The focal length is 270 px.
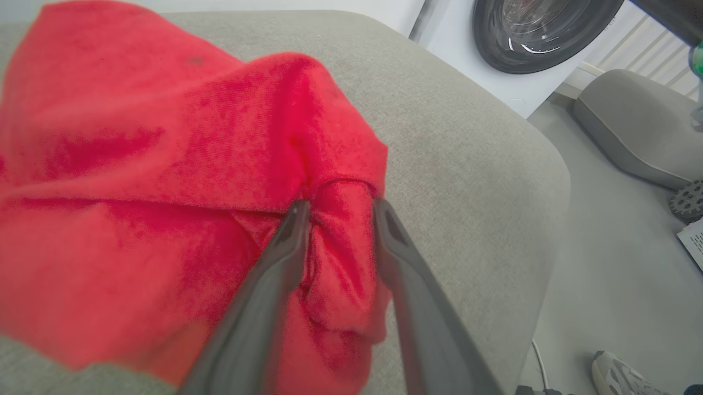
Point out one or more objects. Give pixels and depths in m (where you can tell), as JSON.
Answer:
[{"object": "pale shoe", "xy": [620, 376]}, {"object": "dark round door", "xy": [539, 33], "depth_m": 0.771}, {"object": "crumpled red jersey shirt", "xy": [137, 165]}, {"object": "grey cushion", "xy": [637, 125], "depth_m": 1.256}]

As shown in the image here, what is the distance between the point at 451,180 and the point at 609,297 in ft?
2.85

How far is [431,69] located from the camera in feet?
1.35

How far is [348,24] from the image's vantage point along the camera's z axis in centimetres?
43.2

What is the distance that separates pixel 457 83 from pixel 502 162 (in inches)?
6.96

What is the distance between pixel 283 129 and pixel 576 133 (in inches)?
74.21

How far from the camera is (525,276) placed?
212 millimetres

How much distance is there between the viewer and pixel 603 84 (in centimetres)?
149.8

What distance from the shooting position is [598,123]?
1.48 metres

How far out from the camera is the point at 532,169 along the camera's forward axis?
1.054 feet

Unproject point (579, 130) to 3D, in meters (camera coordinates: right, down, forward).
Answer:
(1.330, -0.333, 1.488)

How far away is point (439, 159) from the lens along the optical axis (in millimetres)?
258

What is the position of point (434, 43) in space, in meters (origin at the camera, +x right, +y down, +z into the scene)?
(0.256, -0.435, 0.790)

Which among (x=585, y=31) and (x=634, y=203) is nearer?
(x=585, y=31)

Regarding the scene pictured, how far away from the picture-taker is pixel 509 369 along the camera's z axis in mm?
165

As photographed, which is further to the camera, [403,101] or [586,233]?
[586,233]

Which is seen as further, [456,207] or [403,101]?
[403,101]

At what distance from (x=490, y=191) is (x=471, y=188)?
25 millimetres
